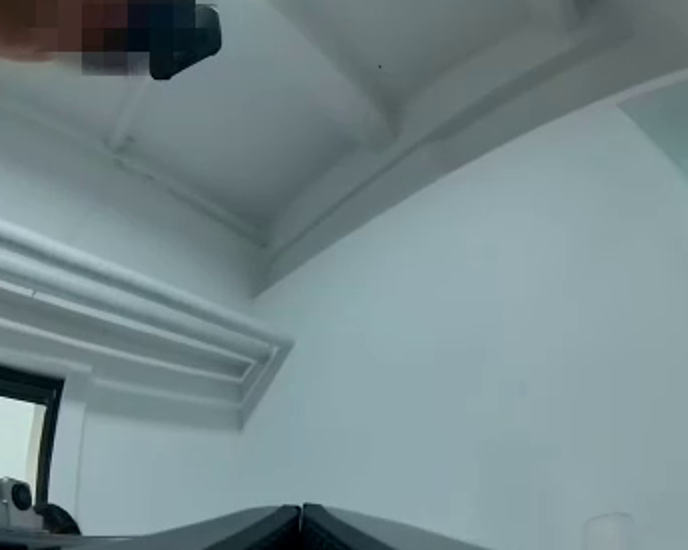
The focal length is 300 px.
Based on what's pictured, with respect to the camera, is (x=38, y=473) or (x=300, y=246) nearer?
(x=38, y=473)

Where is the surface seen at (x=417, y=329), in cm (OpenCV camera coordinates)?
(30.7, 21.7, 122.7)

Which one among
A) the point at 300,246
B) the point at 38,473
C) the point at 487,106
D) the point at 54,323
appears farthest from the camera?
the point at 300,246

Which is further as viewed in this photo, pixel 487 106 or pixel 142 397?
pixel 487 106

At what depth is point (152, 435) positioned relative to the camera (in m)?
1.187

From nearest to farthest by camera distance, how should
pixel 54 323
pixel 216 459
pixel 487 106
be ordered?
pixel 54 323 < pixel 216 459 < pixel 487 106

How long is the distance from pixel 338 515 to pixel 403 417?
113.2 centimetres

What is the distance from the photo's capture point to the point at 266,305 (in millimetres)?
1951

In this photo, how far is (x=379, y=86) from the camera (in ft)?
6.515

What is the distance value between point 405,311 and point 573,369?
679 mm

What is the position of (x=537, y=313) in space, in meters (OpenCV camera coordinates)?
(0.674, 0.103, 0.977)

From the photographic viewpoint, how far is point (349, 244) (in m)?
1.702

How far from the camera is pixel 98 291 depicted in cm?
105.5

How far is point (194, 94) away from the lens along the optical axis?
1747mm

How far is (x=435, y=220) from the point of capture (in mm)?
1419

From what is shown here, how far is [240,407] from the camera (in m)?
1.685

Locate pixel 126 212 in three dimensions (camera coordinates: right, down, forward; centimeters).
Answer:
(-134.0, -47.0, 168.2)

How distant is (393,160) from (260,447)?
1928 millimetres

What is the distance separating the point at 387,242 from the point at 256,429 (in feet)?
4.151

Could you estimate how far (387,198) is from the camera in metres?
1.886

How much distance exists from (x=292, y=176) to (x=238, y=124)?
555 millimetres

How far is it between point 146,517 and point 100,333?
0.963m

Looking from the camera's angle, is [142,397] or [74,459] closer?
[74,459]
